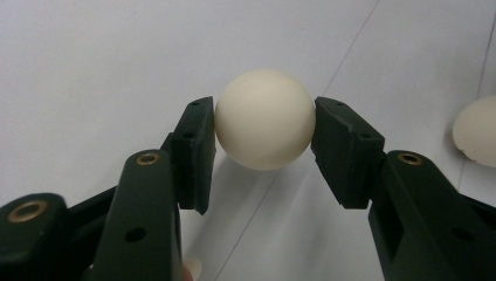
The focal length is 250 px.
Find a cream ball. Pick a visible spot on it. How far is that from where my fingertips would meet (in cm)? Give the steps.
Where the fingertips would meet: pixel (258, 129), depth: about 10.8 cm
Cream ball: pixel (263, 118), depth: about 7.7 cm
Forward = object depth - fingertip depth = 7.7 - 10.8 = -3.1 cm
Right of the fingertips: about 0.0 cm
Down from the fingertips: about -0.2 cm
Straight-line distance = sqrt(forward^2 + right^2 + down^2) = sqrt((-3.1)^2 + 0.0^2 + (-0.2)^2) = 3.1 cm
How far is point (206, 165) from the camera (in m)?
0.082
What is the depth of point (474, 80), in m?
0.186
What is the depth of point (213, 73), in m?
0.157
